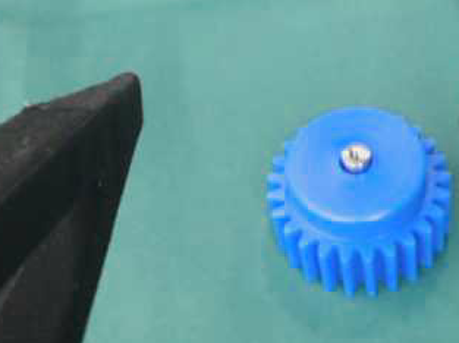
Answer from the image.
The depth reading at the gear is 38.8 cm.
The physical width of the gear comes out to 7.6 cm.
